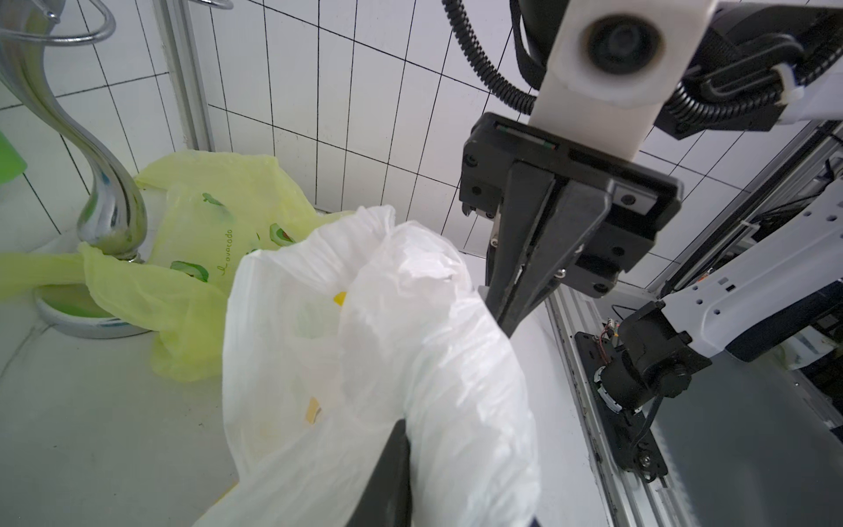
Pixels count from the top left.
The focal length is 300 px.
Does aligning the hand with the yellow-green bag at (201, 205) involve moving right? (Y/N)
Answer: N
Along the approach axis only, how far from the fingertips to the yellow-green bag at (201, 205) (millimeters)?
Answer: 248 millimeters
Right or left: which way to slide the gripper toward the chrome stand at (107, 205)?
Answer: left
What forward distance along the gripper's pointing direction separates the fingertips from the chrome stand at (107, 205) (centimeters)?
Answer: 20.9 centimeters
